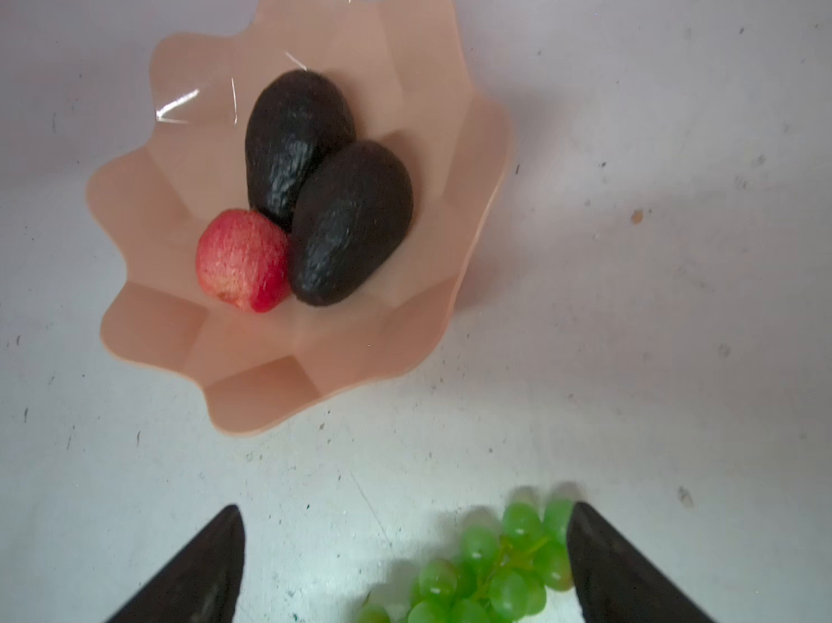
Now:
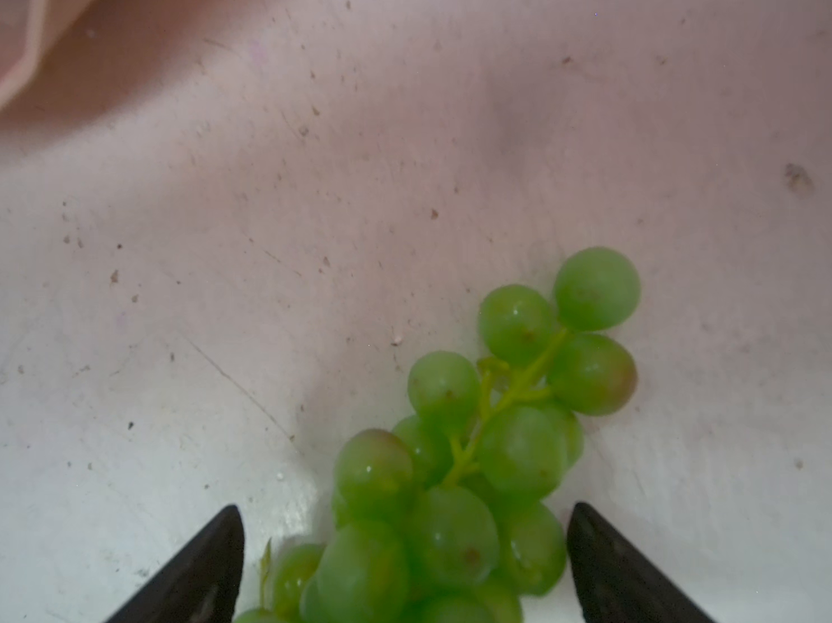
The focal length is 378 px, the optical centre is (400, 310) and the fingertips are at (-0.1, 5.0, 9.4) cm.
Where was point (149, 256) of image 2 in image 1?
[342, 422]
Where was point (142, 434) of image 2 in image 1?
[312, 513]
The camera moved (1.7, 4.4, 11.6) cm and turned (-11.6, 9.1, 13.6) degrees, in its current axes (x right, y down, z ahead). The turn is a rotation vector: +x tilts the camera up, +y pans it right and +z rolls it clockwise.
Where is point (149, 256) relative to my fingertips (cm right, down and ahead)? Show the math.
Same point in image 1: (342, 422)
Lens distortion: small
Corrected for the turn = (342, 422) rotated by (11.6, -9.1, -13.6) degrees = (302, 362)
Shift in x = 302 − 149 = 153 px
Pixels from centre = 302 − 400 = -98 px
Depth = (focal length × move right − pixels from centre × move ahead) / shift = (378 × 1.7 − (-98) × 11.6) / 153 = (642.6 − (-1136.8)) / 153 = 1779.4 / 153 = 11.6 cm
Right of the camera = (x − centre x) × depth / focal length = (149 − 400) × 11.6 / 378 = -7.7 cm
Down from the camera = (y − centre y) × depth / focal length = (256 − 310) × 11.6 / 378 = -1.7 cm
Offset = (right, down, depth) − fingertips = (-7.7, -1.7, 11.6) − (-0.1, 5.0, 9.4) = (-7.6, -6.7, 2.2) cm
Between the fingers? no
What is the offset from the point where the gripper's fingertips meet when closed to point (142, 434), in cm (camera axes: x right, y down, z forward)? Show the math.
Same point in image 1: (312, 513)
Lens distortion: small
Corrected for the turn = (312, 513) rotated by (11.6, -9.1, -13.6) degrees = (297, 450)
Shift in x = 297 − 142 = 155 px
Pixels from centre = 297 − 400 = -103 px
Depth = (focal length × move right − pixels from centre × move ahead) / shift = (378 × 1.7 − (-103) × 11.6) / 155 = (642.6 − (-1194.8)) / 155 = 1837.4 / 155 = 11.9 cm
Right of the camera ≈ -8.2 cm
Down from the camera ≈ 3.6 cm
Offset = (right, down, depth) − fingertips = (-8.2, 3.6, 11.9) − (-0.1, 5.0, 9.4) = (-8.1, -1.4, 2.5) cm
Between the fingers? no
